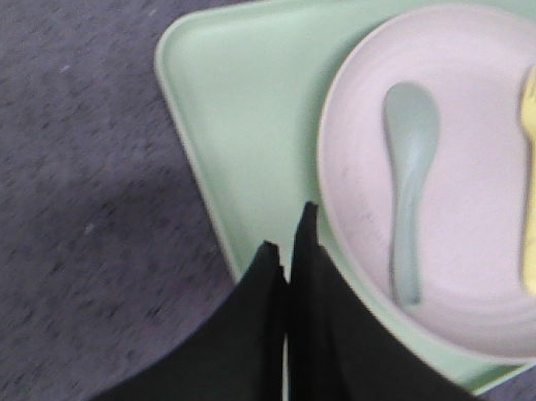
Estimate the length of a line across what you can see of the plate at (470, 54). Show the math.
Real size ≈ 21.4 cm
Edges: (472, 4), (472, 352)
Size in the image = 352 - 4 = 348 px
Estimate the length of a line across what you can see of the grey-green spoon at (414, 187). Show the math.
Real size ≈ 13.6 cm
Edges: (410, 82), (420, 300)
Size in the image = √((420 - 410)² + (300 - 82)²) = 218 px
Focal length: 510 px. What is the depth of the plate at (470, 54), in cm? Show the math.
Depth = focal length · real size / size in the image = 510 · 21.4 / 348 = 31.4 cm
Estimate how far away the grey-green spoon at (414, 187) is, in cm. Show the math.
Depth = focal length · real size / size in the image = 510 · 13.6 / 218 = 31.8 cm
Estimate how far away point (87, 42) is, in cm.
28.8
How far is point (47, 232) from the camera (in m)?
0.262
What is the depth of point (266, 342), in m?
0.078
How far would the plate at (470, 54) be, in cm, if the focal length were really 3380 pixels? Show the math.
Depth = focal length · real size / size in the image = 3380 · 21.4 / 348 = 207.9 cm
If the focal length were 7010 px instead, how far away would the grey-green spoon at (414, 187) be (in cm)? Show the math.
Depth = focal length · real size / size in the image = 7010 · 13.6 / 218 = 437.3 cm
